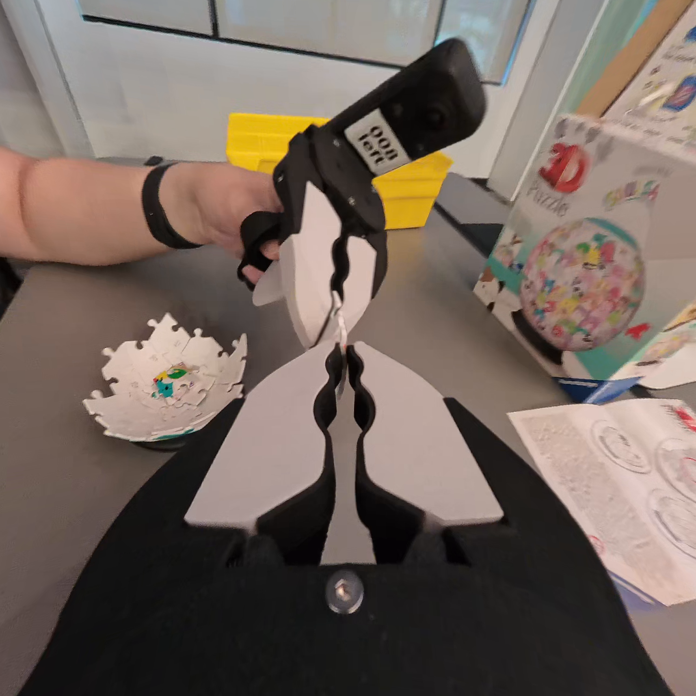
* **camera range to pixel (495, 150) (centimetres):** 320.6
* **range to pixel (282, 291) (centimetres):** 17.7
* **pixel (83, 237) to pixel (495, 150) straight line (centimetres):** 376.6
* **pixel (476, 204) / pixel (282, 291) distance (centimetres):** 64.1
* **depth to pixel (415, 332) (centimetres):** 36.2
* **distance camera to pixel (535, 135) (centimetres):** 286.7
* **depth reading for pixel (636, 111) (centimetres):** 34.5
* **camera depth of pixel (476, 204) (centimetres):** 68.2
